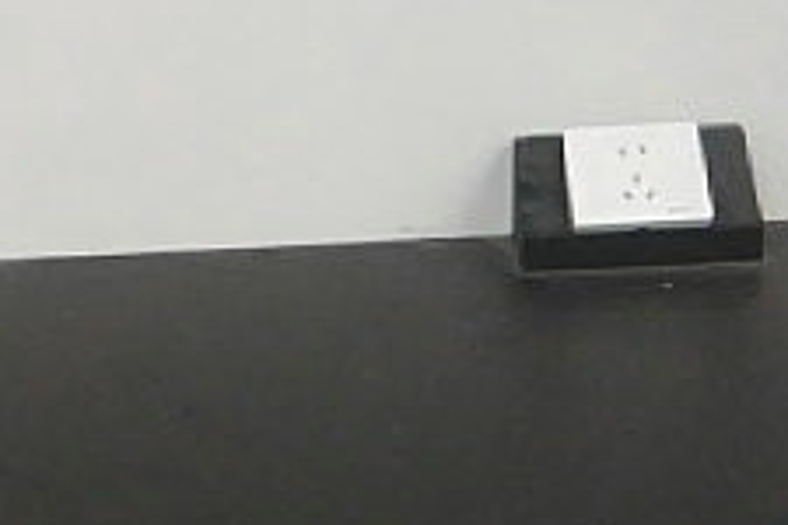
Can the hand, opened 210 millimetres, get around the white wall socket? Return JSON.
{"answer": true}
What's the z-distance of the white wall socket from the camera (millimeters)? Return JSON.
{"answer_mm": 1104}
